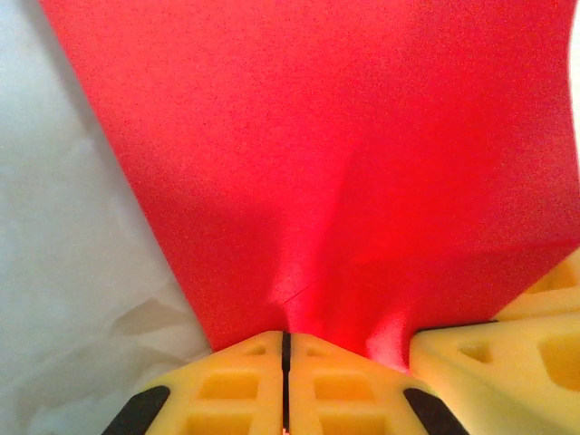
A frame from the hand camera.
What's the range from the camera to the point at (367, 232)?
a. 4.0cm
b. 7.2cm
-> b
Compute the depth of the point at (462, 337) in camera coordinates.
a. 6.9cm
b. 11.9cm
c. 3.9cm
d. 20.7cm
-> a
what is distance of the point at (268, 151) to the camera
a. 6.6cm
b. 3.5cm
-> a
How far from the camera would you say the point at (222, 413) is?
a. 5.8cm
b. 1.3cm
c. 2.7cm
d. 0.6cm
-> a
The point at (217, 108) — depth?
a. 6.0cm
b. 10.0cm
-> a
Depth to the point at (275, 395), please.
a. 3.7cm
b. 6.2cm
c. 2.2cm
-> b
